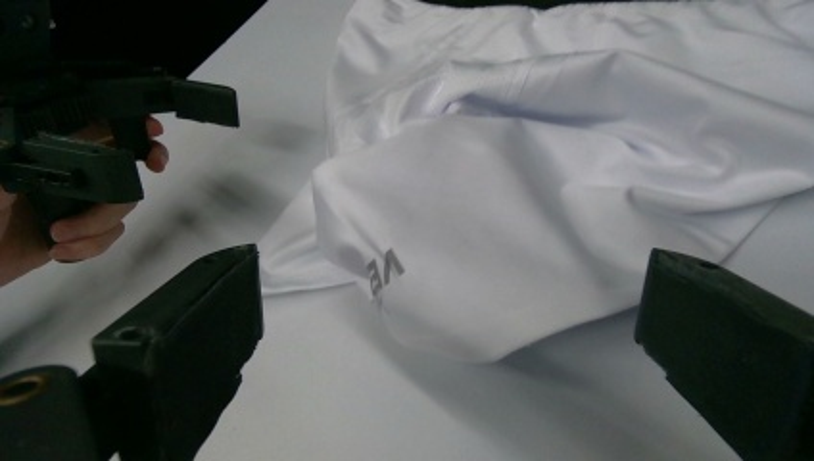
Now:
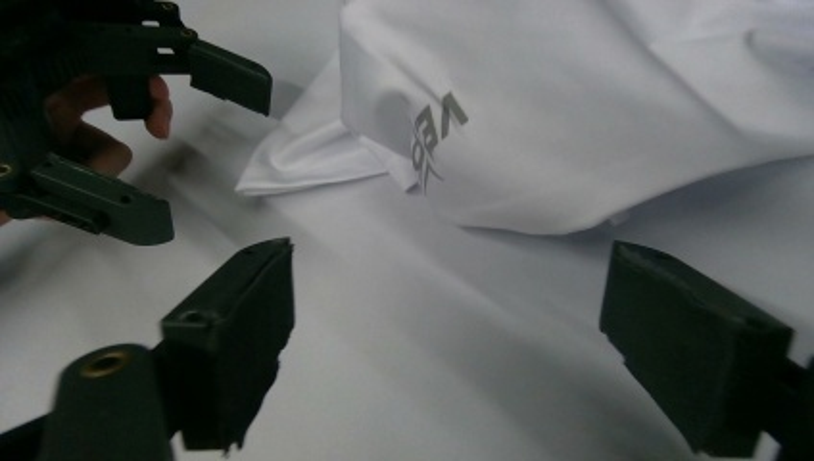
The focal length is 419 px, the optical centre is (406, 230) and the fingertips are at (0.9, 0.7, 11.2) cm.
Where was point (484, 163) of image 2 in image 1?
[418, 300]
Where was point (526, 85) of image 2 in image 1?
[449, 241]
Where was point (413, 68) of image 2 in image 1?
[364, 228]
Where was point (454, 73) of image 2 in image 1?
[395, 230]
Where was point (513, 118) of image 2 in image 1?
[438, 267]
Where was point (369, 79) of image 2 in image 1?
[332, 231]
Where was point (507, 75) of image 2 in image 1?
[436, 232]
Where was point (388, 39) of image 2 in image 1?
[348, 201]
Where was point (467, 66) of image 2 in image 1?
[407, 223]
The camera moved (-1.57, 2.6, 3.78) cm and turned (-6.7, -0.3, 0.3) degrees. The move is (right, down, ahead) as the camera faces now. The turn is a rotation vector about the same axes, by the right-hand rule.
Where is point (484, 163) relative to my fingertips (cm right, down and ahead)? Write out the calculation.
Same point in image 1: (418, 300)
Lens distortion: small
With the camera's turn undone = (418, 300) rotated by (6.7, 0.3, -0.3) degrees = (420, 250)
Disparity in y = 250 - 163 = 87 px
Pixels from centre = 250 - 230 = 20 px
Depth = (focal length * move down - pixels from centre * move ahead) / disparity = (419 * 2.6 - 20 * 3.78) / 87 = (1089.4 - 75.6) / 87 = 1013.8 / 87 = 11.7 cm
Right of the camera = (x - centre x) * depth / focal length = (484 - 406) * 11.7 / 419 = 2.2 cm
Down from the camera = (y - centre y) * depth / focal length = (163 - 230) * 11.7 / 419 = -1.9 cm
From the fingertips = (right, down, depth) - fingertips = (2.2, -1.9, 11.7) - (0.9, 0.7, 11.2) = (1.3, -2.6, 0.5) cm
Would closing now pinch that exact spot? no
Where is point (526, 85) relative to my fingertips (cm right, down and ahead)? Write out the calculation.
Same point in image 1: (449, 241)
Lens distortion: small
With the camera's turn undone = (449, 241) rotated by (6.7, 0.3, -0.3) degrees = (451, 192)
Disparity in y = 192 - 85 = 107 px
Pixels from centre = 192 - 230 = -38 px
Depth = (focal length * move down - pixels from centre * move ahead) / disparity = (419 * 2.6 - (-38) * 3.78) / 107 = (1089.4 - (-143.64)) / 107 = 1233.04 / 107 = 11.5 cm
Right of the camera = (x - centre x) * depth / focal length = (526 - 406) * 11.5 / 419 = 3.3 cm
Down from the camera = (y - centre y) * depth / focal length = (85 - 230) * 11.5 / 419 = -4.0 cm
From the fingertips = (right, down, depth) - fingertips = (3.3, -4.0, 11.5) - (0.9, 0.7, 11.2) = (2.4, -4.7, 0.3) cm
Would closing now pinch that exact spot? no
